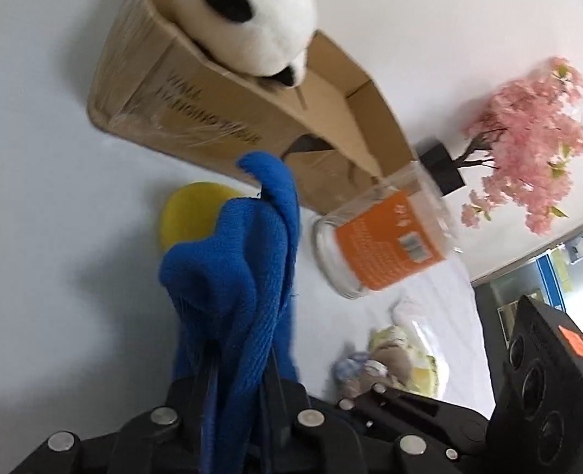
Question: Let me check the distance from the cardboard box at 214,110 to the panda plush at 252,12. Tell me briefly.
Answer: Close to 5.3 inches.

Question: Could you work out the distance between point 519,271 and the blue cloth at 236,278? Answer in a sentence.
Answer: That's roughly 105.4 inches.

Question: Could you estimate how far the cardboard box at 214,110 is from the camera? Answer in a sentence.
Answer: The depth is 7.3 inches.

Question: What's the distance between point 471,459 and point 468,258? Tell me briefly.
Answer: 75.9 inches or so.

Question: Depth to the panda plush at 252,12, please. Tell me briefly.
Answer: 9.6 inches.

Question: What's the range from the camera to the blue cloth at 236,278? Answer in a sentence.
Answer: I'd say 4.0 inches.

